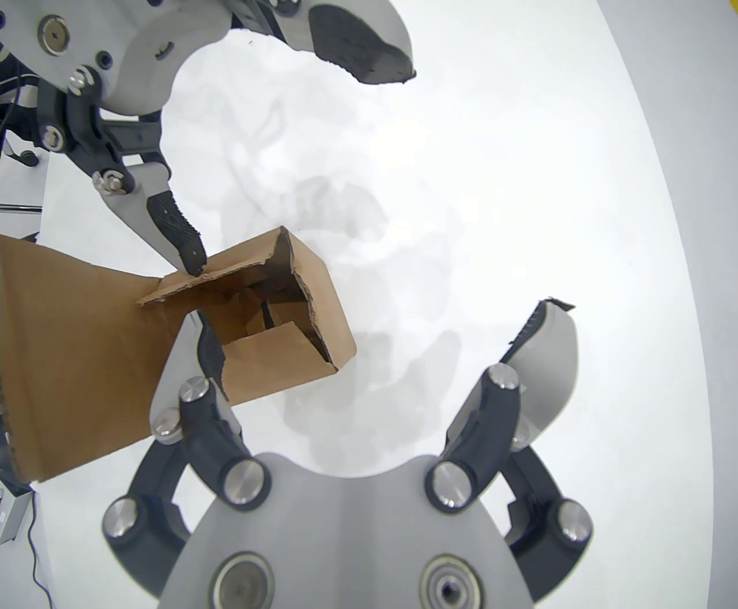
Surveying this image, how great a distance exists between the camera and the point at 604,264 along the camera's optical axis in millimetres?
204

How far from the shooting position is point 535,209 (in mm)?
216

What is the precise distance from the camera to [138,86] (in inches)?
4.16

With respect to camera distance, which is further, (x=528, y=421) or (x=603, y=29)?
(x=603, y=29)

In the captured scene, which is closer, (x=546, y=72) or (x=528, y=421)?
(x=528, y=421)

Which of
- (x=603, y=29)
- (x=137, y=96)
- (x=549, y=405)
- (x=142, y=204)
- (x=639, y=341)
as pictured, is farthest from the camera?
(x=603, y=29)

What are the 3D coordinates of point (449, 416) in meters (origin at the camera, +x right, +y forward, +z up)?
(0.072, 0.206, -0.093)

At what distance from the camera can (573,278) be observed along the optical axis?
0.676ft

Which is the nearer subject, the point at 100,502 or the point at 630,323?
the point at 630,323

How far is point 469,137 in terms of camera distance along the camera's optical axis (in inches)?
9.08

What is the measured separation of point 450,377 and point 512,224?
13.2 centimetres

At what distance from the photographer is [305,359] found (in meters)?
0.154

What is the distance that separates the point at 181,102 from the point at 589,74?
0.389m

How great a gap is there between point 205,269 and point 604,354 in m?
0.289

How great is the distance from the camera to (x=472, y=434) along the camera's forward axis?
0.218 feet

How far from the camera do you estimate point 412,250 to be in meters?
0.226

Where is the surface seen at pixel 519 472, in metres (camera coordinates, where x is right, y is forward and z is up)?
(0.043, 0.069, -0.046)

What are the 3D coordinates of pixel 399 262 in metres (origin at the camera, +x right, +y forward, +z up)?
(0.036, 0.226, 0.026)

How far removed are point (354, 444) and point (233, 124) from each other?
30.5 cm

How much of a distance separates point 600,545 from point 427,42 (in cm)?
44.2

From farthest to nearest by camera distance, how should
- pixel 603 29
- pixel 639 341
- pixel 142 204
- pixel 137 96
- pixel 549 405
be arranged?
pixel 603 29 > pixel 639 341 > pixel 142 204 > pixel 137 96 > pixel 549 405

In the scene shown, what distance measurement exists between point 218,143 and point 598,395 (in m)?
0.386

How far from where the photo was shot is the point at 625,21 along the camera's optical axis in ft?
0.730
